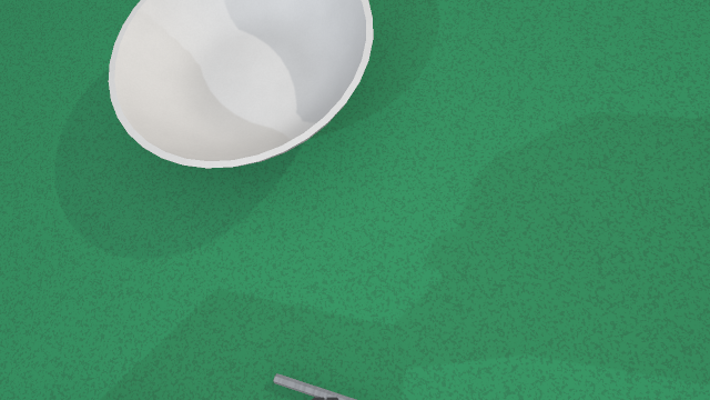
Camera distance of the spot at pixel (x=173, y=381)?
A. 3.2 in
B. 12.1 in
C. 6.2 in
C.
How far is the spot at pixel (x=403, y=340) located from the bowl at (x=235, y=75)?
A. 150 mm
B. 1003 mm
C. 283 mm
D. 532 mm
A.
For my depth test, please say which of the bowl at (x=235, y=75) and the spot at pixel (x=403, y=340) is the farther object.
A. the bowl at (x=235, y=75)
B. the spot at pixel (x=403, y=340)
A.
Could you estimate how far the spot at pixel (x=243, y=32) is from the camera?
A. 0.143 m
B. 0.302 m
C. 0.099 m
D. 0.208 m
D.
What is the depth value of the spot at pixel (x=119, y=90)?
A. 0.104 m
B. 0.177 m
B.
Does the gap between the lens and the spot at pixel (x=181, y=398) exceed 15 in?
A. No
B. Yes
A.
